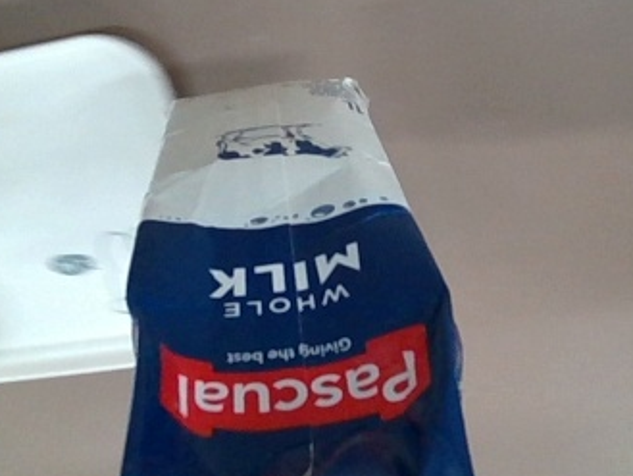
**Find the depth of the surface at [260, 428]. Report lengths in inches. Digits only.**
5.0

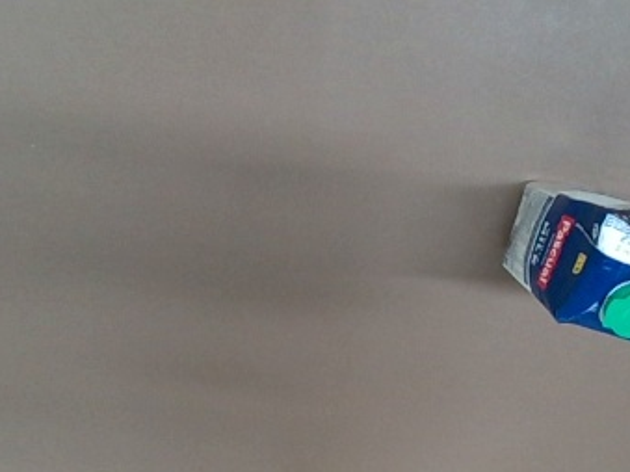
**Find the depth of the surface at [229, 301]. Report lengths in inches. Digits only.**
24.6

